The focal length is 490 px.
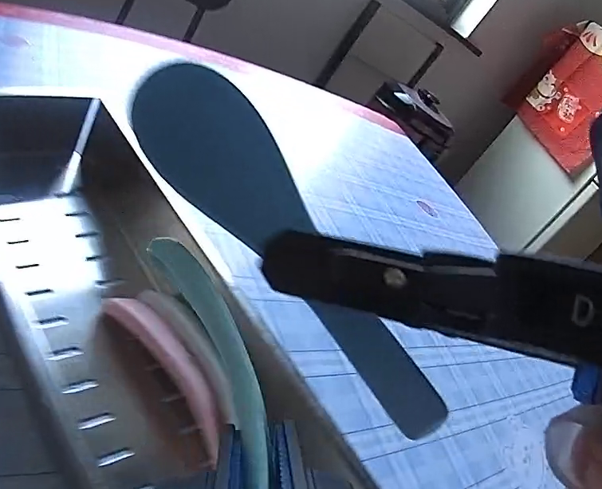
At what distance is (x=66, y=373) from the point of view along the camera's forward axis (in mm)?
171

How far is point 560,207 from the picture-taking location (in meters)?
1.622

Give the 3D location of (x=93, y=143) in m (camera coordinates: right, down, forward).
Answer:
(-0.118, -0.062, 0.264)

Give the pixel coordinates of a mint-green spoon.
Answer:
[211, 319]

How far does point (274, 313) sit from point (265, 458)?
0.541ft

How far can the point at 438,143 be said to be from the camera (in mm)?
1362

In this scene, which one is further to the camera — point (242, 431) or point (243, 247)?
point (243, 247)

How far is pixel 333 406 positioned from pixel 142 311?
0.359ft

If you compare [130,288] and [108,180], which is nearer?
[130,288]

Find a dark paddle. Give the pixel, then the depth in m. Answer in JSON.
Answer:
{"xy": [223, 151], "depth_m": 0.149}

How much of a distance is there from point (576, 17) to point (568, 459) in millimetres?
2138

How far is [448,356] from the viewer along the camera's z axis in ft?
1.120

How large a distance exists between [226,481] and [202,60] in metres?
0.499

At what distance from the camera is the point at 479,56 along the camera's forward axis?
1.699m

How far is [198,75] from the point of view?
0.478 ft

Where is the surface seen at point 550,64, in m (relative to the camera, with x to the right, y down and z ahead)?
(0.992, -0.744, 1.684)

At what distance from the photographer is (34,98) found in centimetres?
22.8

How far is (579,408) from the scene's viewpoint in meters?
0.137

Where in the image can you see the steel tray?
[32,303]

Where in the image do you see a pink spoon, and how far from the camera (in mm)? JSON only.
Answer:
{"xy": [180, 364], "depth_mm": 182}

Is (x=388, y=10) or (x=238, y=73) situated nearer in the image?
(x=238, y=73)
